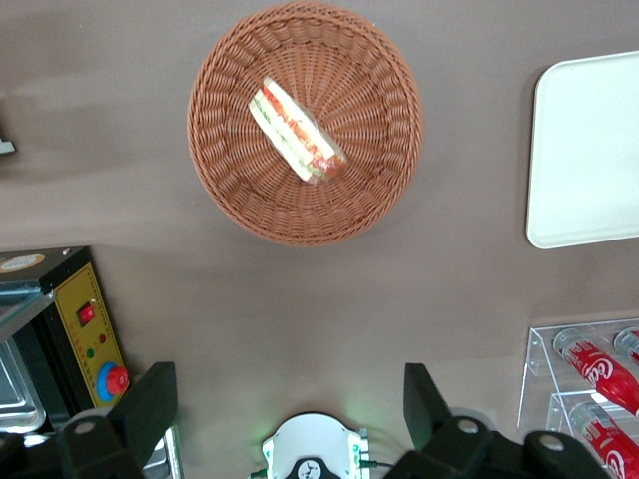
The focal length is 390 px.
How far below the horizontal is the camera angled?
Roughly 69 degrees.
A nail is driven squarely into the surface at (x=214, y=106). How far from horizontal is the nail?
Roughly 30 degrees.
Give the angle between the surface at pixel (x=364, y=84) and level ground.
Roughly 6 degrees.
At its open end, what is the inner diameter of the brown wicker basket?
Roughly 271 mm.
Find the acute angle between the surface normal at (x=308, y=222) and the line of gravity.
Roughly 55 degrees.
